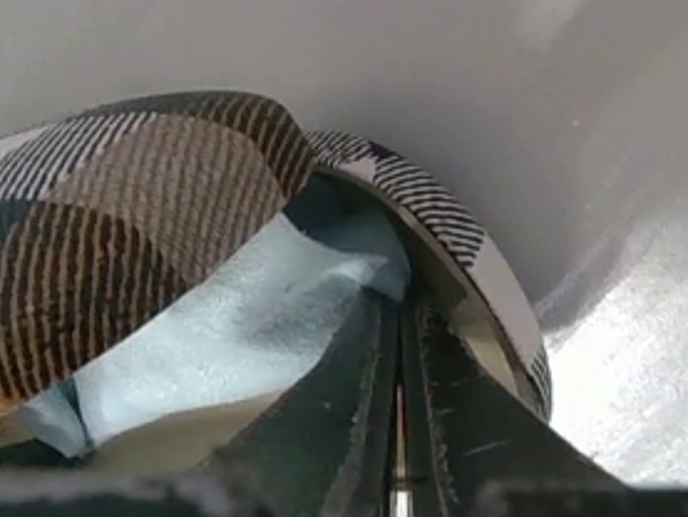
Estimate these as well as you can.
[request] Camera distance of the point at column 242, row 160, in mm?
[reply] About 123 millimetres.
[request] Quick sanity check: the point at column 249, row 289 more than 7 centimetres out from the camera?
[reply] Yes.
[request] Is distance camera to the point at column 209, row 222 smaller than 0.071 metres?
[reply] No.
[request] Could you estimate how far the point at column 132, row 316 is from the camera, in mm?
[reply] About 113 millimetres.
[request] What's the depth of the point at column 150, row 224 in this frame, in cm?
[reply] About 11.5 centimetres.
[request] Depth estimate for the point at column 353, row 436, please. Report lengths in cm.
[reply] About 8.8 centimetres.
